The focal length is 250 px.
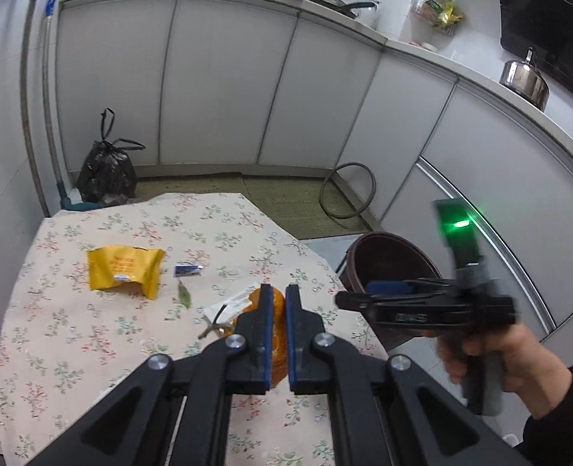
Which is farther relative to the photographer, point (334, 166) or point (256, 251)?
point (334, 166)

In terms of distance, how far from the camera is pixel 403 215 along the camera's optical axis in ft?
2.717

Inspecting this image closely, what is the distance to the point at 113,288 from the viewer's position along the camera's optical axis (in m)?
0.292

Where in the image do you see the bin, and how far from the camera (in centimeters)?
(390,254), 56.8 centimeters

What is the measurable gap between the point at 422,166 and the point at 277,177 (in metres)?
0.631

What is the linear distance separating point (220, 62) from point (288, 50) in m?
0.233

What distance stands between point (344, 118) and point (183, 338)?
1.008m

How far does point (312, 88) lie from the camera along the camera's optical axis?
81.7cm

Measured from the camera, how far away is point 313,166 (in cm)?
111.5

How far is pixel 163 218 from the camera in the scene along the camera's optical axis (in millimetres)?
419

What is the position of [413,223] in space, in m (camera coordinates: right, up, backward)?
(0.447, 0.033, -0.788)

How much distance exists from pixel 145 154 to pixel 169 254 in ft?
1.960

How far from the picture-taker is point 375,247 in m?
0.555

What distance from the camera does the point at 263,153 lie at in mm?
968

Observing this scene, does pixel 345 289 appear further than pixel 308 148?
No

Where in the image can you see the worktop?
[68, 339]

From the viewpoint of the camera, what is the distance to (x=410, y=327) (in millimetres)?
159

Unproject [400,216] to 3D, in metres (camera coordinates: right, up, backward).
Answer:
(0.419, 0.058, -0.839)
